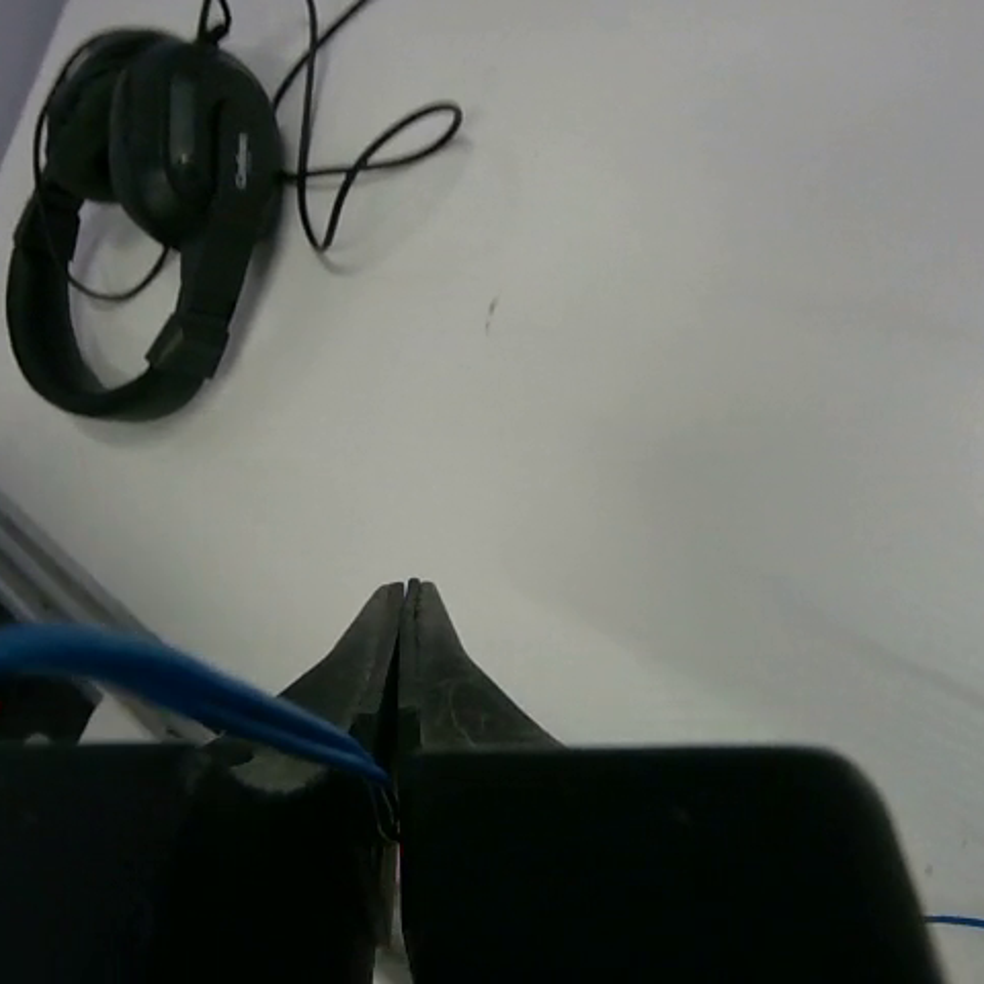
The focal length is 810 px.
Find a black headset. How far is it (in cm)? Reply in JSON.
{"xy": [160, 128], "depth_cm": 32.2}
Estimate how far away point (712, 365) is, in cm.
24.7
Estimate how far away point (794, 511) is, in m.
0.227
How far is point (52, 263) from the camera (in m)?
0.428
